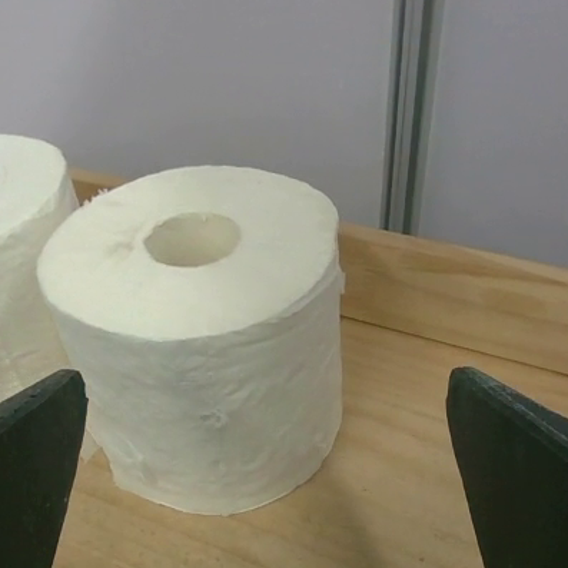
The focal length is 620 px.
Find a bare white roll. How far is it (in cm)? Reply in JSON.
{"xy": [192, 275], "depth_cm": 21.7}
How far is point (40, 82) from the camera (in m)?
0.467
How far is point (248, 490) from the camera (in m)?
0.253
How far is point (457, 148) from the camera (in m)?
0.547
